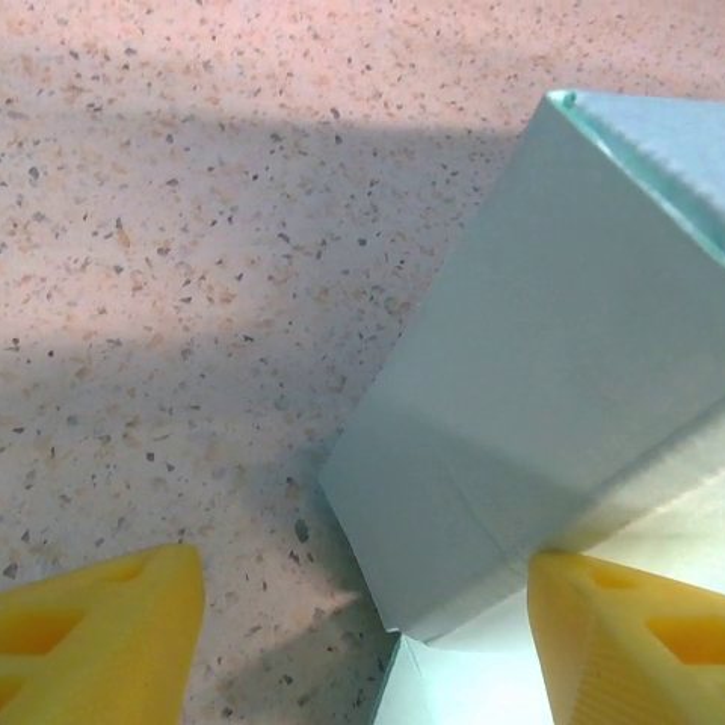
Is the target, the box at pixel column 558, row 378, left or right of where the fingers are? Reply in plain English.
The box at pixel column 558, row 378? right.
Give the vertical distance between the gripper's pointing direction and the box at pixel column 558, row 378 in the hand-mounted camera view. Reply in plain English.
0.035 metres up in the wrist view.
